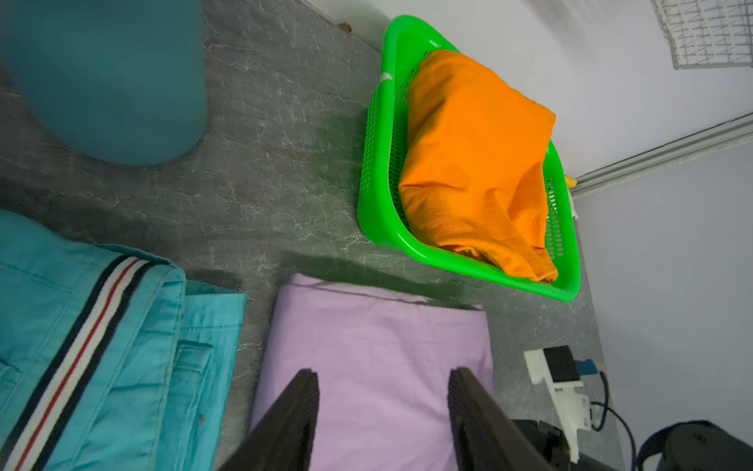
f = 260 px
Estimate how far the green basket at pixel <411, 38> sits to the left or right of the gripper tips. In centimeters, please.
Right 3.9cm
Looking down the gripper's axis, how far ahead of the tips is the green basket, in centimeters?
~30.3cm
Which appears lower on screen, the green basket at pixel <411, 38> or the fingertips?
The fingertips
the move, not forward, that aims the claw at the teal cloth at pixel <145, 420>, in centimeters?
Left 13.5cm, then down 7.3cm
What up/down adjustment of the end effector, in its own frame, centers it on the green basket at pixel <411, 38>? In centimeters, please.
Up 13.8cm
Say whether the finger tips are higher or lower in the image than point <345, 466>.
Higher
